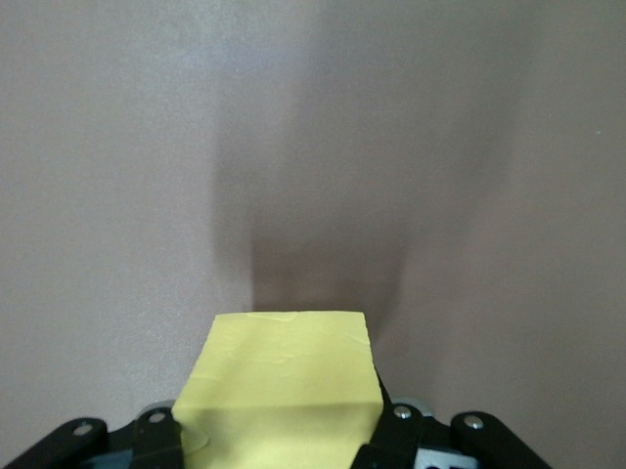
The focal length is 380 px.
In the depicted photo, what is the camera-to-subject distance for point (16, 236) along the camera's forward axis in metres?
0.181

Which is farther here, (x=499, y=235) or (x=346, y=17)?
(x=499, y=235)

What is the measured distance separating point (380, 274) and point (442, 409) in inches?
3.76

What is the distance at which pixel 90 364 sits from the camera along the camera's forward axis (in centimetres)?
19.6

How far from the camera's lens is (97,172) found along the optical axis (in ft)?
0.586

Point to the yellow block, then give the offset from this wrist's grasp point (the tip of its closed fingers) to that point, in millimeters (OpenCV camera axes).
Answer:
(285,375), offset (1, -16, -45)

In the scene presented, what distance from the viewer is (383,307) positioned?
0.207 meters

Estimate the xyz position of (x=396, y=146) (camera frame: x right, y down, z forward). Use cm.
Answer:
(4.1, -4.5, 19.0)

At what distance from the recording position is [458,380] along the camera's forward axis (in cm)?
22.2

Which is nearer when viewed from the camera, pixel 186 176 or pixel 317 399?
pixel 317 399

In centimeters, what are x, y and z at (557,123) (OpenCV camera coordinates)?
(12.6, -5.9, 19.5)

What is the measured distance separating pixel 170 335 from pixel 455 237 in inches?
6.29

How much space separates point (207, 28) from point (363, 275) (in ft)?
0.462

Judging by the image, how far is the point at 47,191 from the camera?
7.01 inches

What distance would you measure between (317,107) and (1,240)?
0.165m

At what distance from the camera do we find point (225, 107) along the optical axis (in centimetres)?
17.9

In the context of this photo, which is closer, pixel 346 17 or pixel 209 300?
pixel 346 17

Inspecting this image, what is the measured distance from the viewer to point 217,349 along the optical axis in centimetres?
13.4
